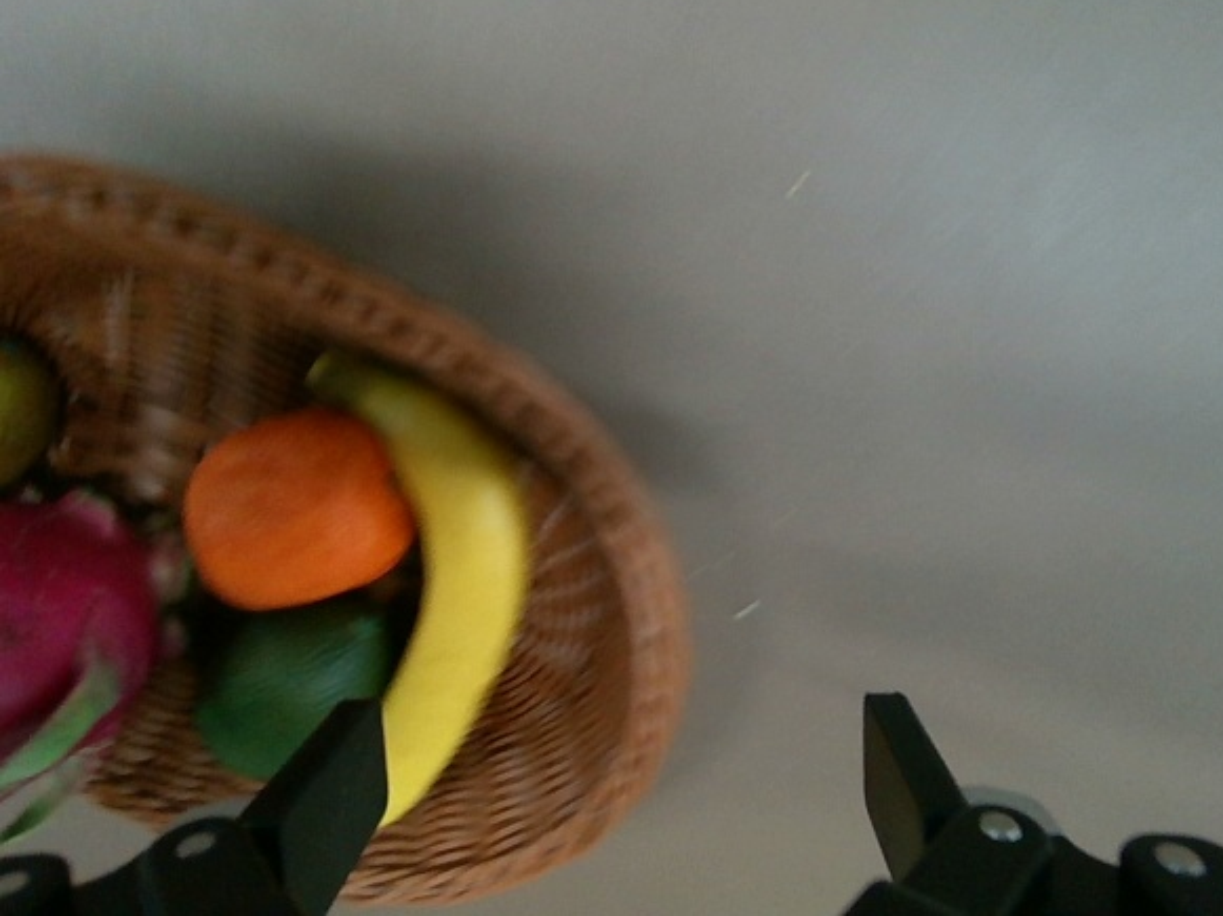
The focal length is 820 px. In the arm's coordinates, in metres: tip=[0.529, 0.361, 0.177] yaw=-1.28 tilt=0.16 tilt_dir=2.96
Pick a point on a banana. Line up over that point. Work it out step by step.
Banana: pixel (453, 580)
Going straight down, the gripper lands at: (679, 448)
Offset right in the picture ~ -0.077 m
Offset up in the picture ~ -0.032 m
Picture right, in the arm's axes = (cos(yaw), sin(yaw)) = (cos(-1.28), sin(-1.28)) = (0.287, -0.958)
Picture up, in the arm's axes = (-sin(yaw), cos(yaw)) = (0.958, 0.287)
Move = offset right * picture right + offset up * picture up = -0.077 * (0.287, -0.958) + (-0.032) * (0.958, 0.287) = (-0.053, 0.065) m
Target = tip + move = (0.529, 0.361) + (-0.053, 0.065) = (0.476, 0.426) m
Length of the move = sqrt((-0.053)**2 + 0.065**2) = 0.084 m
Lined up before the move (within 0.02 m)? 0.084 >= 0.02, so no
